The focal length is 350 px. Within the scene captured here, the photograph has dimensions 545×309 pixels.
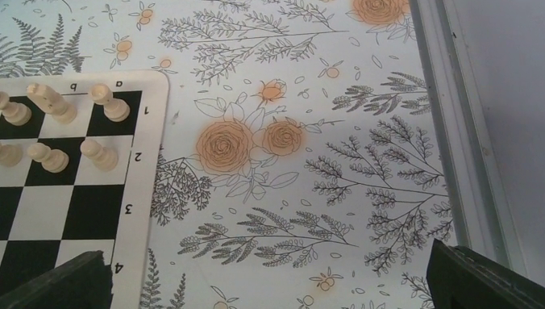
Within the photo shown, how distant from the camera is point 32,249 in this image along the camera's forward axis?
0.732ft

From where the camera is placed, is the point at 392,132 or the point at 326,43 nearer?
the point at 392,132

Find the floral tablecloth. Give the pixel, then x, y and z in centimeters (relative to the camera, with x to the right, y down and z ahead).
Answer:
[280, 135], at (0.6, -1.3, 24.4)

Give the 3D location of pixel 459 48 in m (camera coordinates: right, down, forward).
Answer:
(0.150, -0.085, 0.275)

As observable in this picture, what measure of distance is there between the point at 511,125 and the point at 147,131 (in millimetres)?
263

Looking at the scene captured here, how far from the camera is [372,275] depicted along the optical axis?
207mm

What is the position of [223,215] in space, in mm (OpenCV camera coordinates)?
(-32, 39, 225)

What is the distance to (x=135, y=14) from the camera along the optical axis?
295mm

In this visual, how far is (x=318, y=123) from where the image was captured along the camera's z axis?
246mm

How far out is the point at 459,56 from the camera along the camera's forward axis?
27.4 cm

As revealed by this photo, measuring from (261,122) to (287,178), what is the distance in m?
0.046

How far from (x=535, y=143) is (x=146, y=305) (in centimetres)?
26.8

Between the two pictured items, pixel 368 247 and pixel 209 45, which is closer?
pixel 368 247

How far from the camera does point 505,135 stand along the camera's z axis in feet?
0.831

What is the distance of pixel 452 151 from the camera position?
23.3 cm

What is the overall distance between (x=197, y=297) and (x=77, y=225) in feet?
0.310

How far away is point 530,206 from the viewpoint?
234 mm

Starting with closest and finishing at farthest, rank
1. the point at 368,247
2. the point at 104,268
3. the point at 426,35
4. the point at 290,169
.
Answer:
the point at 104,268 → the point at 368,247 → the point at 290,169 → the point at 426,35
